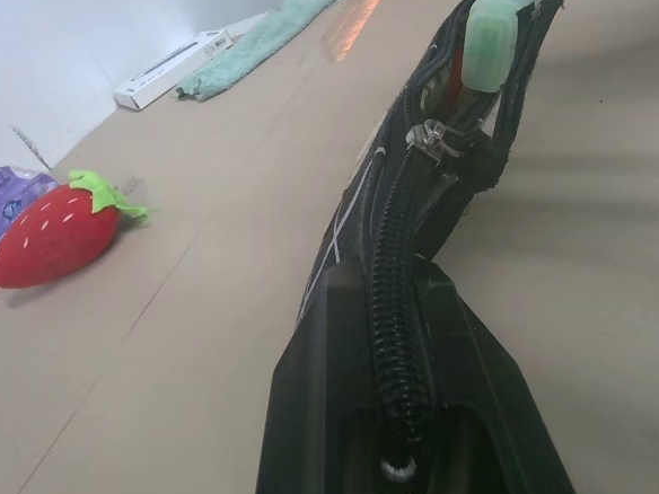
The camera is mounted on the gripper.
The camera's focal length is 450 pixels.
<question>Can you tell me whether the grid pouch near (398, 249) or point (528, 336) is closer to the camera?</question>
<answer>The grid pouch near (398, 249) sits closer.</answer>
<question>Let me know whether point (167, 307) is farther from the camera than 50 centimetres. Reply YES or NO.</question>
<answer>NO</answer>
<question>From where the camera stands, is point (223, 160) or point (569, 326) closer?</question>
<answer>Point (569, 326) is closer to the camera.</answer>
